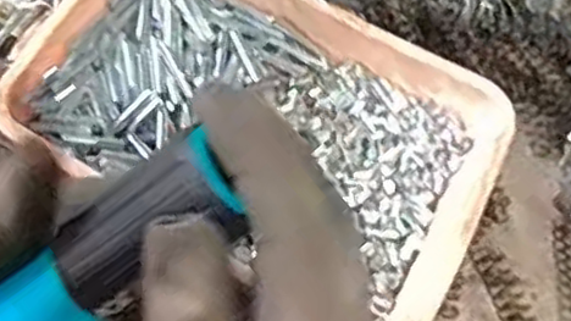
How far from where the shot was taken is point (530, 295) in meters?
0.384

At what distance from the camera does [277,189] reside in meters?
0.206

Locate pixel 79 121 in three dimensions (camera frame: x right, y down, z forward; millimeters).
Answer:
(-91, -17, 341)

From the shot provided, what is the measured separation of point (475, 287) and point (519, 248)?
0.101ft

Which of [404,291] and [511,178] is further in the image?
[511,178]

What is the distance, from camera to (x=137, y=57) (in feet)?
1.190

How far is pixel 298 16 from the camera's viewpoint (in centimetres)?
37.4

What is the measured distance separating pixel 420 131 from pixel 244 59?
8.9 cm

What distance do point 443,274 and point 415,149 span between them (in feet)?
0.224

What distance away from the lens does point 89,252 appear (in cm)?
22.4

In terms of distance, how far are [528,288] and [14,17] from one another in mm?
276

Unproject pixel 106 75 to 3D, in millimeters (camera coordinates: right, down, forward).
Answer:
(-82, -39, 354)

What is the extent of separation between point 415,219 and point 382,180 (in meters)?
0.023

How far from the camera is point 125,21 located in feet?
1.200

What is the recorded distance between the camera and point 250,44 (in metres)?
0.381

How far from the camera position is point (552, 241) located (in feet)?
1.306

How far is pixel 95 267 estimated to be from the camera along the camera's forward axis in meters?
0.225

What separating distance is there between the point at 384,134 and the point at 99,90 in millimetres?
136

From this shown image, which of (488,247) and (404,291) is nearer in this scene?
(404,291)

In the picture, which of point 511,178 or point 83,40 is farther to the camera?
point 511,178

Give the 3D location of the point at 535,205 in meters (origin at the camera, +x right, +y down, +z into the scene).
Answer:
(0.116, 0.020, 0.402)
